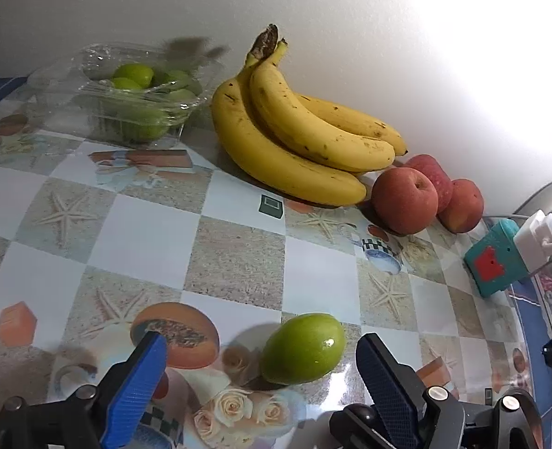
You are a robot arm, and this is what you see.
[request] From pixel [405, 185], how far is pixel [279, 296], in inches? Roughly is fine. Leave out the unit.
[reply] 7
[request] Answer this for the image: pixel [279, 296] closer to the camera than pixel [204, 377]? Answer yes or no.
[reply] No.
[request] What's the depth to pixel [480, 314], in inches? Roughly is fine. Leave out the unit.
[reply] 11
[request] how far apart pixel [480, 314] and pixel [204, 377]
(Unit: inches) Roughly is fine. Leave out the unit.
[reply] 13
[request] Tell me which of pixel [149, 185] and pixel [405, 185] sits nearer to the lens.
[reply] pixel [149, 185]
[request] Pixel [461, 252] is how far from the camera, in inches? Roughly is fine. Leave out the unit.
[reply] 13
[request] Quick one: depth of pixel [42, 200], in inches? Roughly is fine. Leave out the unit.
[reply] 6
